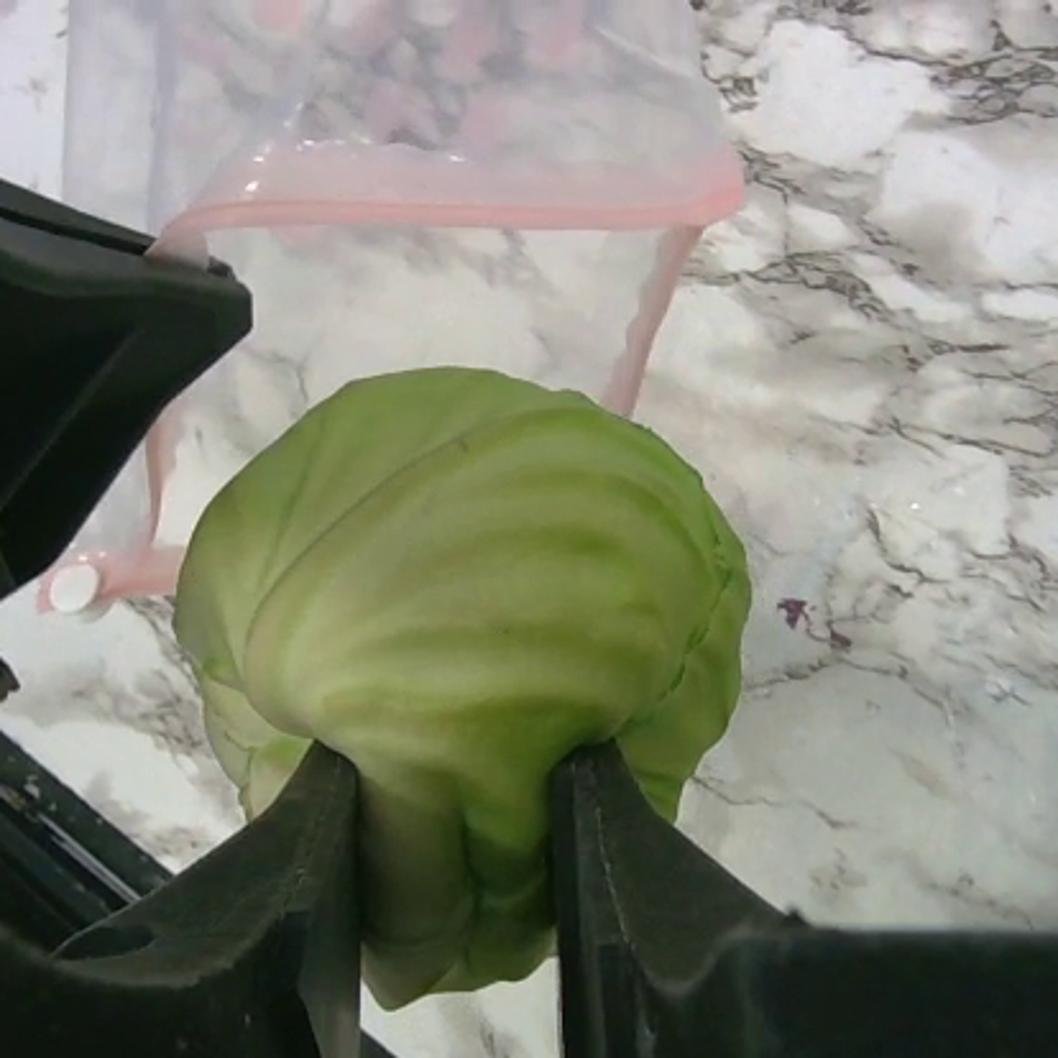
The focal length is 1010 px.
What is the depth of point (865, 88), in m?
0.307
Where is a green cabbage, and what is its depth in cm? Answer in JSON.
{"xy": [463, 581], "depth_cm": 11.9}
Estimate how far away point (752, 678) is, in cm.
31.5
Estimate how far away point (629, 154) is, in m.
0.341
